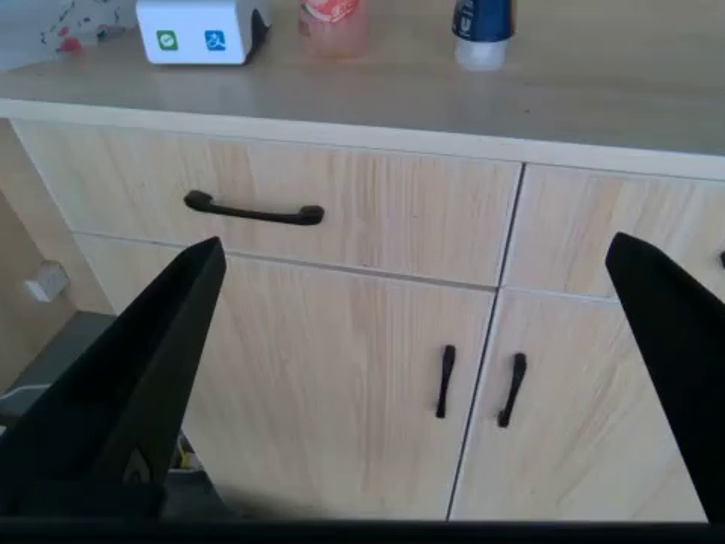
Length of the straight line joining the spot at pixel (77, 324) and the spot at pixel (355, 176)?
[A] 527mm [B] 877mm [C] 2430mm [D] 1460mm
D
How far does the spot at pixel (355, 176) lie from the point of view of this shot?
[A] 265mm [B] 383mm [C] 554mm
B
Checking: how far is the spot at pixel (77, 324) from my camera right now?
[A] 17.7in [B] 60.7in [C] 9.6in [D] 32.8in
B
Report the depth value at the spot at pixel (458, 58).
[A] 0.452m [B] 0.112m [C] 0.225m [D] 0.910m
A
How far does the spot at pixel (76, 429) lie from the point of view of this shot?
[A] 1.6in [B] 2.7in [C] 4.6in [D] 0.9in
B
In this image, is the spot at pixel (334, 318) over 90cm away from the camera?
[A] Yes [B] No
B
